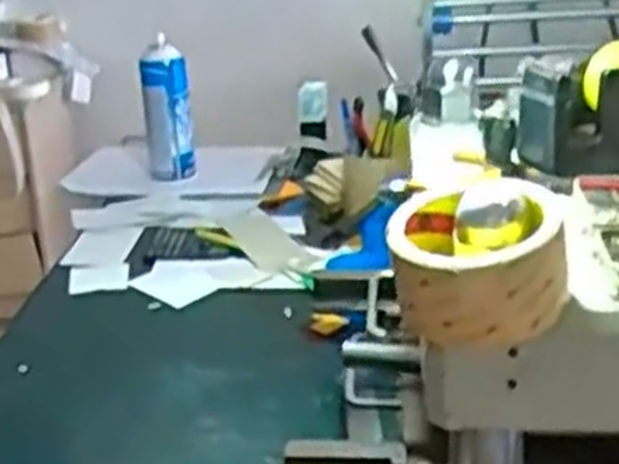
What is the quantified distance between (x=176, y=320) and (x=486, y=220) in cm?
53.0

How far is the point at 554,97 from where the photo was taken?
71.7 cm

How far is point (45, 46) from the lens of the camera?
9.151 feet

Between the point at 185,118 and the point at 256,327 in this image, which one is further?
the point at 185,118

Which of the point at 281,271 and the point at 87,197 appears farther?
the point at 87,197

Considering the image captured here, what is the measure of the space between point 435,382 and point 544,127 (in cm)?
24.4

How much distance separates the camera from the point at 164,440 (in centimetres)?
81.4

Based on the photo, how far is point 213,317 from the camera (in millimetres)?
1033

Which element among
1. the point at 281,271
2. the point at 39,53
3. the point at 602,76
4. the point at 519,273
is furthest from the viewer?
the point at 39,53

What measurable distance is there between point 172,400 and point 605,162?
1.308 ft

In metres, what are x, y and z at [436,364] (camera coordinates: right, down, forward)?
(0.070, 0.073, 0.568)

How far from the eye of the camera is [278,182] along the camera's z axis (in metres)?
1.375

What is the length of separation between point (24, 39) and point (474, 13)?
198.0 cm

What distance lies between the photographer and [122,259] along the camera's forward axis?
45.12 inches

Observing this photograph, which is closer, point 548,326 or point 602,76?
point 548,326

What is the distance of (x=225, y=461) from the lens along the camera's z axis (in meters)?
0.799

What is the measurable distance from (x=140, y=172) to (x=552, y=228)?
0.930 metres

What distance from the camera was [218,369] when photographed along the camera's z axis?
92.2cm

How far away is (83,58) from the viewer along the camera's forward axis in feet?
9.143

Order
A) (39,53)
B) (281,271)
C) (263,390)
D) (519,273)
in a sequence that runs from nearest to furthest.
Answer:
(519,273)
(263,390)
(281,271)
(39,53)

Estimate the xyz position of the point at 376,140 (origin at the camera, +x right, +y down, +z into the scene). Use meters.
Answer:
(0.078, -0.107, 1.205)

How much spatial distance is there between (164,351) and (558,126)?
1.403 ft

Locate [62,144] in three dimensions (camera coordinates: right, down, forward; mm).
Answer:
(-686, -243, 2780)
